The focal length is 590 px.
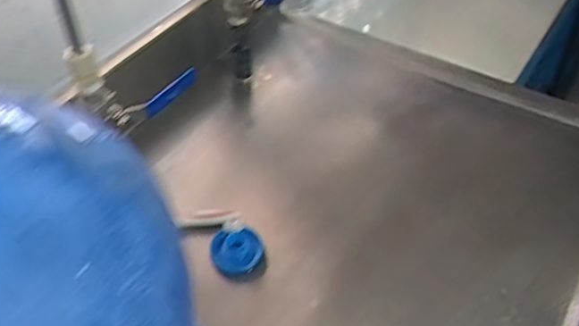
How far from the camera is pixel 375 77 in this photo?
0.861 metres

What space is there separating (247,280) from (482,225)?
45.1cm

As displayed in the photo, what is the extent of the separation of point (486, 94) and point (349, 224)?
28.4 centimetres

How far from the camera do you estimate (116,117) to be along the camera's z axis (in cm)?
58.9

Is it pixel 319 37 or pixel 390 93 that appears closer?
pixel 390 93

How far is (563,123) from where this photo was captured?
762 millimetres

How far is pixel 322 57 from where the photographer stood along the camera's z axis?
39.31 inches

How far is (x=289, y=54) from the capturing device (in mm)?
1053

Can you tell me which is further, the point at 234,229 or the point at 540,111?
the point at 540,111

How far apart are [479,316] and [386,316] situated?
0.112m

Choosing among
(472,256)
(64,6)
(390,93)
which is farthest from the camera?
(472,256)

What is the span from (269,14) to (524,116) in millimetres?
439

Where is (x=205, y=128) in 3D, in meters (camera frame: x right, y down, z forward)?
(-0.119, -0.049, 0.828)

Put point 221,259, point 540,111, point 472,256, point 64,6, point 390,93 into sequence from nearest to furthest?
point 64,6
point 221,259
point 540,111
point 390,93
point 472,256

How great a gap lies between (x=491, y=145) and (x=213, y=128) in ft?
1.290

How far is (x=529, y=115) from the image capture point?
0.785m

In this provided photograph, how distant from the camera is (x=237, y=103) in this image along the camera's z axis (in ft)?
2.807

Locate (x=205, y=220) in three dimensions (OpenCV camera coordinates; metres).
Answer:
(-0.091, 0.062, 0.637)

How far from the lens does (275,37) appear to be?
1.038m

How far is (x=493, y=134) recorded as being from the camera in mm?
818

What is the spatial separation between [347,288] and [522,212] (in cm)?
33.8

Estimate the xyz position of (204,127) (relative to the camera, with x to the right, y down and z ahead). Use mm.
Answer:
(-120, -50, 829)

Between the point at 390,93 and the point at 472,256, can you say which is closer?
the point at 390,93
